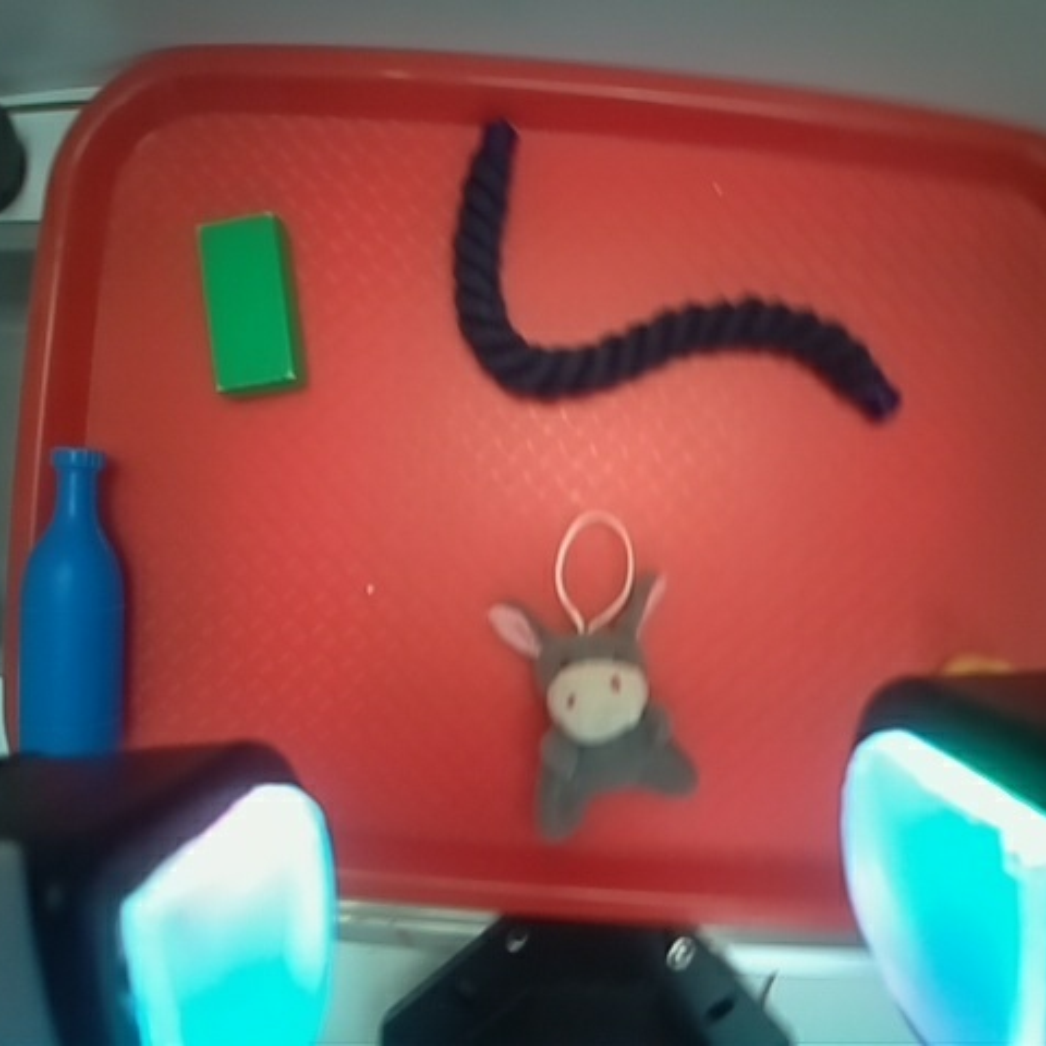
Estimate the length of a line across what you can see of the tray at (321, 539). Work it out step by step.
True span ≈ 30.0 cm
Edge pixels: (535, 913), (613, 71)
Span in the image = √((613 − 535)² + (913 − 71)²) = 846 px
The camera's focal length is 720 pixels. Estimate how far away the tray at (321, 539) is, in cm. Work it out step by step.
Distance = focal length × true span / span in the image = 720 × 30.0 / 846 = 25.5 cm
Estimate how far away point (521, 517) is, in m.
0.260
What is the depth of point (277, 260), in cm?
24.3
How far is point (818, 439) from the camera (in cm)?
26.5
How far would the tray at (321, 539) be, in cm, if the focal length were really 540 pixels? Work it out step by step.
Distance = focal length × true span / span in the image = 540 × 30.0 / 846 = 19.1 cm
